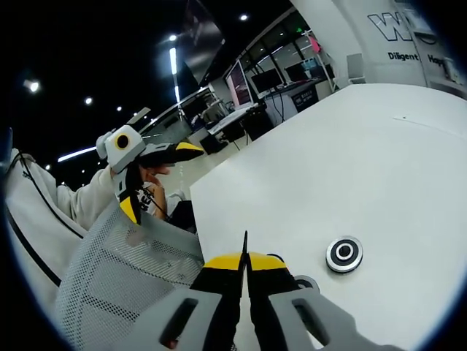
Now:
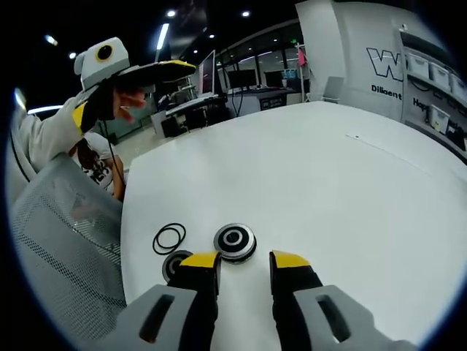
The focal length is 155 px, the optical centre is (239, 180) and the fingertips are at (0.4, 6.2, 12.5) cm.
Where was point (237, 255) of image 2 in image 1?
[349, 267]
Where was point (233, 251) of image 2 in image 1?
[344, 264]
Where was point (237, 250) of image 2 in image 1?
[348, 264]
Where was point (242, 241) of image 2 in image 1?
[353, 255]
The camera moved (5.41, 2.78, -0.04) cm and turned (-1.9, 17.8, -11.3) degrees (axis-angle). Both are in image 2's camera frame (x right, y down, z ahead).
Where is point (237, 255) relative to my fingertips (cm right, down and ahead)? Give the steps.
In image 1: (349, 267)
Lens distortion: too large to triangulate
Estimated depth ~ 13.0 cm
Right of the camera ~ -0.2 cm
Down from the camera ~ 6.9 cm
Offset = (right, down, depth) - fingertips = (-0.2, 6.9, 13.0) - (0.4, 6.2, 12.5) = (-0.6, 0.7, 0.5) cm
If I closed now, would that point be between the fingertips? yes
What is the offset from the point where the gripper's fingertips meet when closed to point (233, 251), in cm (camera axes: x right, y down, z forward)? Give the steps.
In image 1: (344, 264)
Lens distortion: too large to triangulate
Estimated depth ~ 13.4 cm
Right of the camera ~ -0.6 cm
Down from the camera ~ 6.6 cm
Offset = (right, down, depth) - fingertips = (-0.6, 6.6, 13.4) - (0.4, 6.2, 12.5) = (-1.0, 0.4, 0.9) cm
If I closed now, would that point be between the fingertips? maybe
